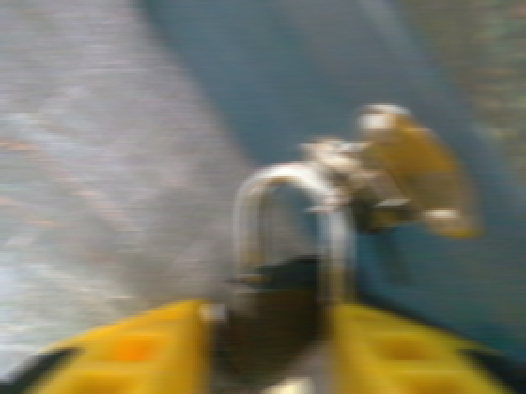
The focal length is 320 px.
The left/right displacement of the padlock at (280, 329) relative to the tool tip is 3 mm right.
